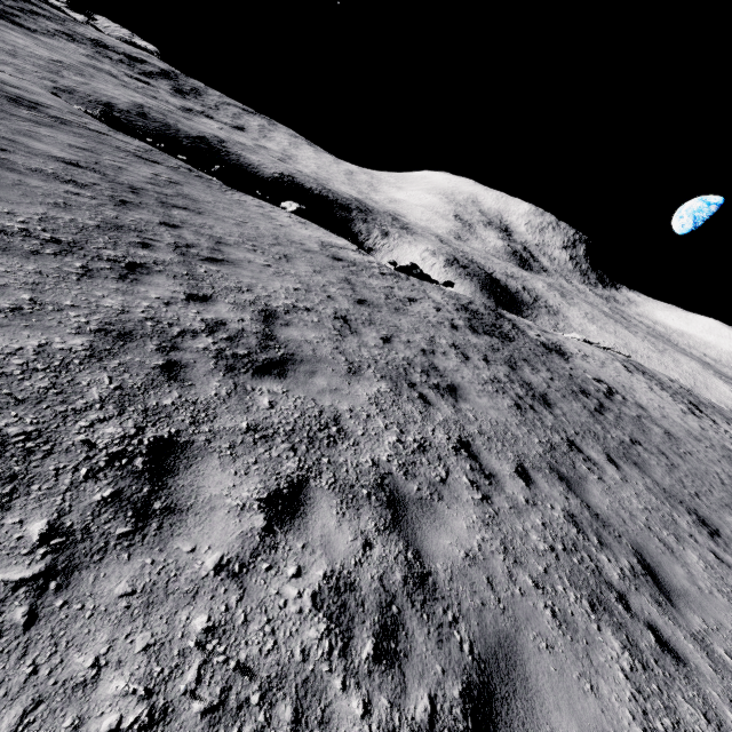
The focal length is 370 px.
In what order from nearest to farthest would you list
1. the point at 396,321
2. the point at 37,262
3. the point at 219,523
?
1. the point at 219,523
2. the point at 37,262
3. the point at 396,321

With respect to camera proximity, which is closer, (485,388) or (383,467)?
(383,467)

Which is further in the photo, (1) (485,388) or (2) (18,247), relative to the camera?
(1) (485,388)

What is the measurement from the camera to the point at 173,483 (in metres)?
2.71

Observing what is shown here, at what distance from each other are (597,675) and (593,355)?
23.8 metres

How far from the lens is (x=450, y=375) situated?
27.8 feet

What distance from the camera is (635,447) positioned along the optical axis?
398 inches

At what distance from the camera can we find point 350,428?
4.54 meters

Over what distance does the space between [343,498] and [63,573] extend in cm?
203

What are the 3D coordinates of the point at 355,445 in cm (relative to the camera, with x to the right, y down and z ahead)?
(-13, 92, 425)

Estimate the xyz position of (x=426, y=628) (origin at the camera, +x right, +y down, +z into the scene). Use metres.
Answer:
(0.43, 1.87, 2.61)

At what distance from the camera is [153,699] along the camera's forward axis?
1668 millimetres

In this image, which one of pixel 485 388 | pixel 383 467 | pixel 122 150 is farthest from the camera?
pixel 122 150

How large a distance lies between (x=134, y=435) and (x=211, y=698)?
1.92m

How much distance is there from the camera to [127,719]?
5.17 feet

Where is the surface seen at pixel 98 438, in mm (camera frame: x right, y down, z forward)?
(-2007, 546, 2750)

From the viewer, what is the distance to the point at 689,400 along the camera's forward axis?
79.4ft

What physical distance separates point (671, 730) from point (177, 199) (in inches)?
555

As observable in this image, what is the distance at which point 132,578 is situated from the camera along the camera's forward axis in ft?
6.72

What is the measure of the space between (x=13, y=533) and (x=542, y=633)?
151 inches

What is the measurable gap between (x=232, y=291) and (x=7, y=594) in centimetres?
568

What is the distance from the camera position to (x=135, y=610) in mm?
1929

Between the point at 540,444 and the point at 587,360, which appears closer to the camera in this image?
the point at 540,444
